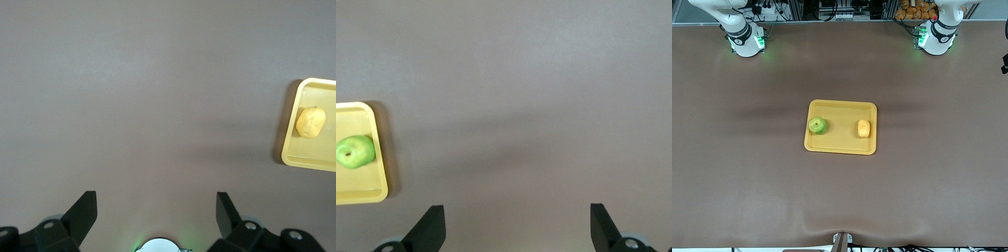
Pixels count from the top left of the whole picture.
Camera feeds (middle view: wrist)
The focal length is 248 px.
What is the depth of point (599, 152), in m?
0.629
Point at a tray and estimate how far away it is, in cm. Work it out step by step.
Position in the image: (360, 191)
Opposite edges: (358, 102), (358, 203)
Size in pixels = 203 - 102 = 101 px
True size ≈ 26.9 cm
Depth = focal length * true size / size in pixels = 248 * 26.9 / 101 = 66.1 cm
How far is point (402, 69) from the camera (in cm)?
60.9
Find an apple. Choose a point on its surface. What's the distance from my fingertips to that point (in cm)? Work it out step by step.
Where the fingertips would meet: at (517, 208), depth ≈ 16.4 cm
Apple: at (354, 151), depth ≈ 59.2 cm
Forward = object depth - fingertip depth = 59.2 - 16.4 = 42.8 cm
Right of the fingertips ≈ -42.5 cm
Down from the fingertips ≈ 1.9 cm
Distance = sqrt(forward^2 + right^2 + down^2) = sqrt(42.8^2 + (-42.5)^2 + 1.9^2) = 60.3 cm
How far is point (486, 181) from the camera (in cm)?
65.3
